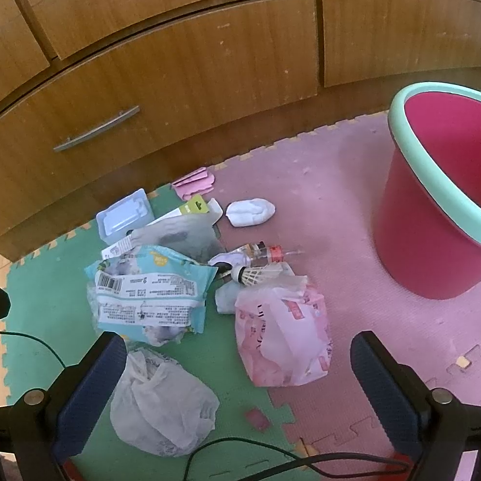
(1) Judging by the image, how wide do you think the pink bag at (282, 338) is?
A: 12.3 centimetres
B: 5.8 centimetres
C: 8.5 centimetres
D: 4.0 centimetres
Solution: A
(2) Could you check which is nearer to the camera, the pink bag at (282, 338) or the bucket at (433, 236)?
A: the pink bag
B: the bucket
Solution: B
